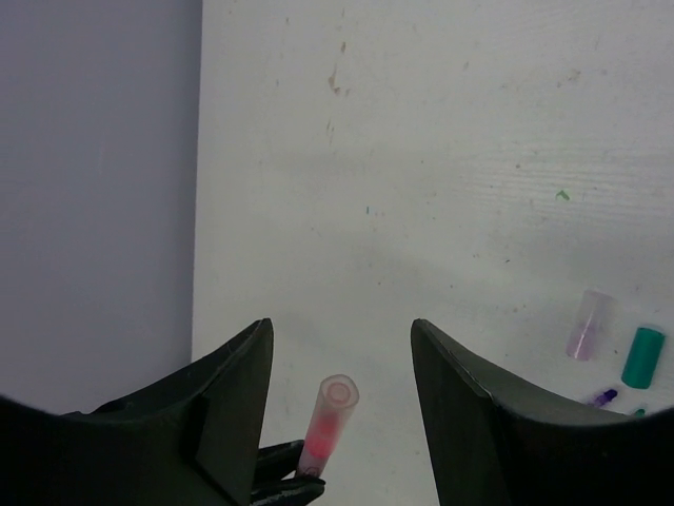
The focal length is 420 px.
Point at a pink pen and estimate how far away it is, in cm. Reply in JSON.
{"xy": [338, 397], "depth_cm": 14.3}
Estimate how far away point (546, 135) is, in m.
0.25
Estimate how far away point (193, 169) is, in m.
0.65
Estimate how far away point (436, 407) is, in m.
0.11
